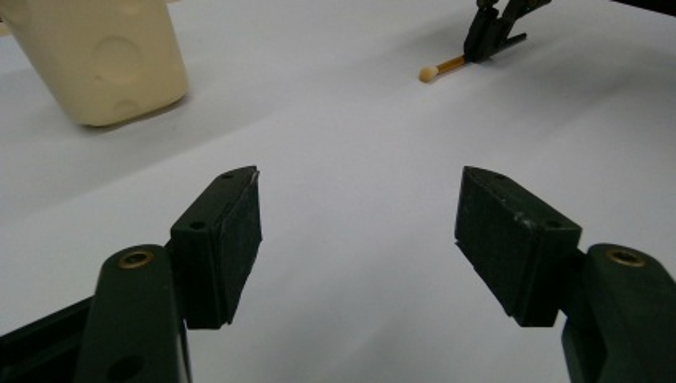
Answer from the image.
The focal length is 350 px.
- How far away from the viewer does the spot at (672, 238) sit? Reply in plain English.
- The depth is 0.192 m.
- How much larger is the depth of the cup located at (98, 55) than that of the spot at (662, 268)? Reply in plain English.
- Close to 0.138 m.
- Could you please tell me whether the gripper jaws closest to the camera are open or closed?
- Open, with nothing between them
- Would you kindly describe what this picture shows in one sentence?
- A pair of black gripper jaws is held open over a white surface, with a cream-coloured container at the upper left and another black gripper near a thin brown stick with a pale rounded tip in the background.
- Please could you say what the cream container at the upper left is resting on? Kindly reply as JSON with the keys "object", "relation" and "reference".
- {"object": "cream container", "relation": "on", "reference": "white surface"}
